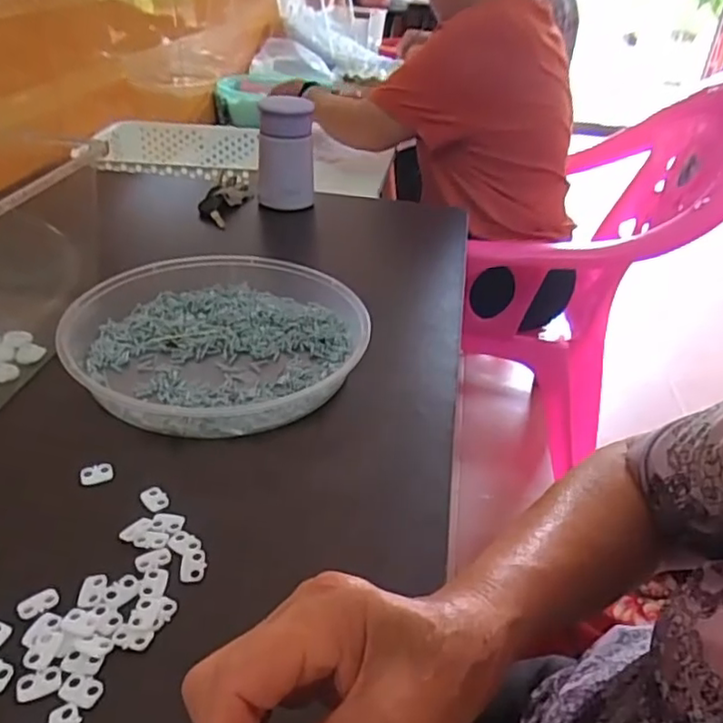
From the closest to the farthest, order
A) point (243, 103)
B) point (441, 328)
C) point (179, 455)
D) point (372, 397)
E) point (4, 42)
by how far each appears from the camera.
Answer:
point (179, 455)
point (372, 397)
point (441, 328)
point (4, 42)
point (243, 103)

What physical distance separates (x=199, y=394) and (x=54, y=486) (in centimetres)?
11.5

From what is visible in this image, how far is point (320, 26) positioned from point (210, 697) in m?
2.315

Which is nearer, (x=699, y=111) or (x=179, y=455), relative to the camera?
(x=179, y=455)

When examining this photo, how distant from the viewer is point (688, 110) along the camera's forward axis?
130.3cm

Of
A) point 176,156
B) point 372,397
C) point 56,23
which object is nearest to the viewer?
point 372,397

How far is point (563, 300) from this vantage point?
1257mm

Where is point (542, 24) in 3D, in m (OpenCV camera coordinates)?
(0.321, -0.598, 1.130)

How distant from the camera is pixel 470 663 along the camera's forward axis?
22.9 cm

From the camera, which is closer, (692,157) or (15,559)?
(15,559)

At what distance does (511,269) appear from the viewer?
3.601 ft

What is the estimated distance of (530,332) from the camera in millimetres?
1268

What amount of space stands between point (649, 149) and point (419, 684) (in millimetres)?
1436

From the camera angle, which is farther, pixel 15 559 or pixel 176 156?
pixel 176 156

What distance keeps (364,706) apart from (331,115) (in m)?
1.098

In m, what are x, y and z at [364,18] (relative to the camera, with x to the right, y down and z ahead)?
(0.013, -1.355, 2.521)

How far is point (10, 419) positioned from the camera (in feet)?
1.467

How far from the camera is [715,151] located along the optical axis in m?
1.191

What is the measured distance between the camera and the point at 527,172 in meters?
1.210

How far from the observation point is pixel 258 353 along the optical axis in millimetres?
529

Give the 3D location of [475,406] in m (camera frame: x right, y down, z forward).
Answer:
(0.312, 0.123, 1.746)

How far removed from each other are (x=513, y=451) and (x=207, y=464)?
4.391 feet

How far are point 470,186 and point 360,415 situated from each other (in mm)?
844
